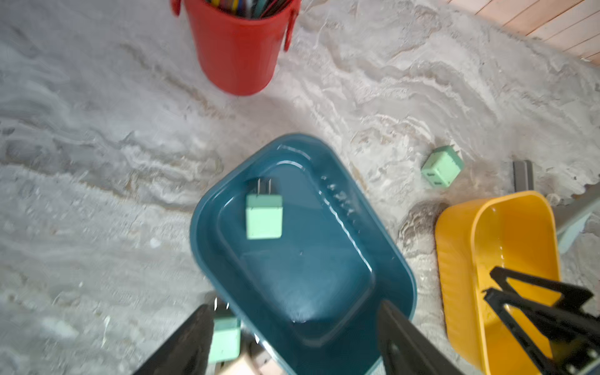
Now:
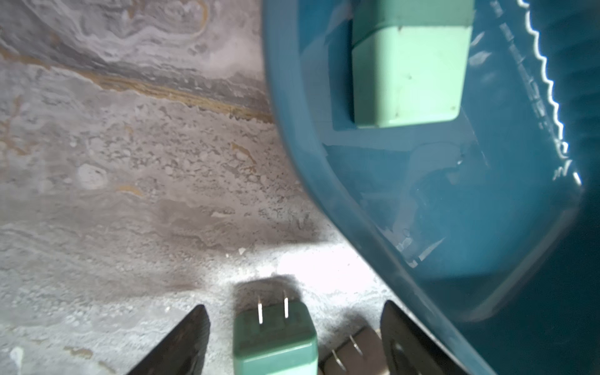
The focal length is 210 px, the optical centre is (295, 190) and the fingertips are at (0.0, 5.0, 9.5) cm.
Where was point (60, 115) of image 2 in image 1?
[149, 220]
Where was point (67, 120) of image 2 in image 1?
[151, 222]
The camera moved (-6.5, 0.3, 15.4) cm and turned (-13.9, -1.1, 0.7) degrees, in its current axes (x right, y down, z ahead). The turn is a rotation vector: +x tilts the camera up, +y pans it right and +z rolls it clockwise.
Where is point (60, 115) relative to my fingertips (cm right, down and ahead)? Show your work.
Same point in image 1: (149, 220)
Lens distortion: small
With the camera's turn undone = (149, 220) rotated by (13.9, 1.1, -0.7) degrees = (156, 170)
Disparity in x = 156 - 60 = 96 px
Pixels from centre = 156 - 295 = -139 px
Depth = (focal length × move right - pixels from centre × move ahead) / disparity = (210 × (-6.5) - (-139) × 15.4) / 96 = (-1365 - (-2140.6)) / 96 = 775.6 / 96 = 8.1 cm
Right of the camera ≈ -9.1 cm
Down from the camera ≈ -2.7 cm
Offset = (right, down, depth) - fingertips = (-9.1, -2.7, 8.1) - (0.0, 5.0, 9.5) = (-9.1, -7.7, -1.4) cm
If I closed now, would that point be between the fingertips? no
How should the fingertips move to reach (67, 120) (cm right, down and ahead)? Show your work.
Same point in image 1: (151, 222)
Lens distortion: small
With the camera's turn undone = (151, 222) rotated by (13.9, 1.1, -0.7) degrees = (158, 172)
Disparity in x = 158 - 67 = 91 px
Pixels from centre = 158 - 295 = -137 px
Depth = (focal length × move right - pixels from centre × move ahead) / disparity = (210 × (-6.5) - (-137) × 15.4) / 91 = (-1365 - (-2109.8)) / 91 = 744.8 / 91 = 8.2 cm
Right of the camera ≈ -9.0 cm
Down from the camera ≈ -2.6 cm
Offset = (right, down, depth) - fingertips = (-9.0, -2.6, 8.2) - (0.0, 5.0, 9.5) = (-9.0, -7.6, -1.3) cm
If I closed now, would that point be between the fingertips? no
